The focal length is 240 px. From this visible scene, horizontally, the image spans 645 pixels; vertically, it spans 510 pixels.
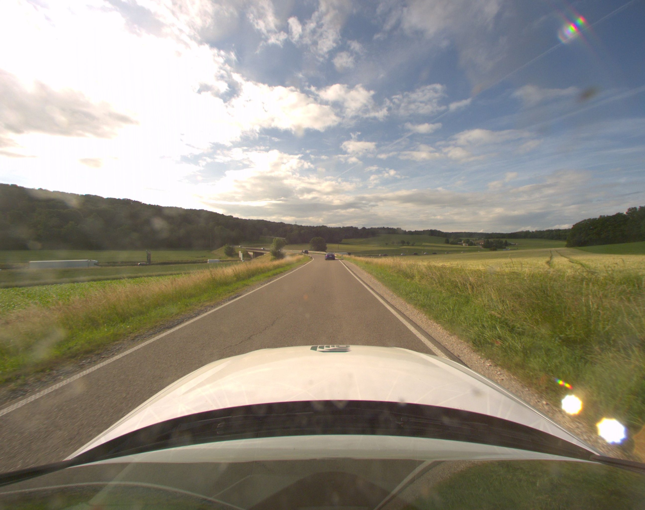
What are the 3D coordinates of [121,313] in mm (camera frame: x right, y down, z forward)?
(-5232, 1516, 6145)

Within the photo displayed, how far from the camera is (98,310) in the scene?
609cm

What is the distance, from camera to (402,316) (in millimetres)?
5650

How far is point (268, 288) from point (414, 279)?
24.6ft

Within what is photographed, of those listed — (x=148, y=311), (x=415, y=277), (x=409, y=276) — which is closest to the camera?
(x=148, y=311)

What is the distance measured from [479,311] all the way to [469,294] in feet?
6.83

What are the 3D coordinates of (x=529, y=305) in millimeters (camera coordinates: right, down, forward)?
(3563, 899, 4250)

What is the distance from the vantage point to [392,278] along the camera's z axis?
13474mm

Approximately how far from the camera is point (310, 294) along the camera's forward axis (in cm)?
907

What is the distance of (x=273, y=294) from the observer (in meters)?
9.22

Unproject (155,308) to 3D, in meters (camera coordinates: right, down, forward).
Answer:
(-5.05, 1.59, 7.08)

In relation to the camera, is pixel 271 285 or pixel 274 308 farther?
pixel 271 285

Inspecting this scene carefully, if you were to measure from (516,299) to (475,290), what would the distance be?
2231mm

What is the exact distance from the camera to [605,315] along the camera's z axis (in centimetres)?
397

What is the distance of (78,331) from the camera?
5084mm

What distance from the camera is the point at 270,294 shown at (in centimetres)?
927

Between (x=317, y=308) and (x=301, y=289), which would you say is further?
(x=301, y=289)

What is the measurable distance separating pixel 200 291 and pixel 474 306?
981 cm

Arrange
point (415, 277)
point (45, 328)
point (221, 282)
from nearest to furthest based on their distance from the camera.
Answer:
point (45, 328)
point (221, 282)
point (415, 277)

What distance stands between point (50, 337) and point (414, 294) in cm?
902

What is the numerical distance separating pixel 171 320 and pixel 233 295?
3654mm

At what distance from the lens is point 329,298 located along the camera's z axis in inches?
328

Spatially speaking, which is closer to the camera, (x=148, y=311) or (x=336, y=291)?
(x=148, y=311)
